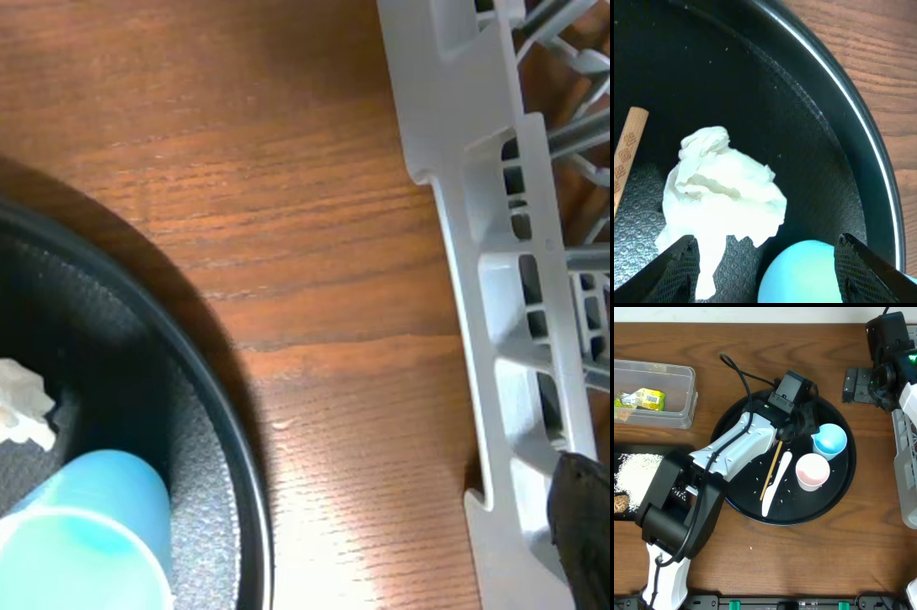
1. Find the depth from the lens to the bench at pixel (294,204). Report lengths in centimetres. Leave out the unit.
26.6
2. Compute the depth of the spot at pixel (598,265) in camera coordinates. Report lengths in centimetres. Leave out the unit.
23.5
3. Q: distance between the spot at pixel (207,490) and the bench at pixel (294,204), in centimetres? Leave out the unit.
14.6
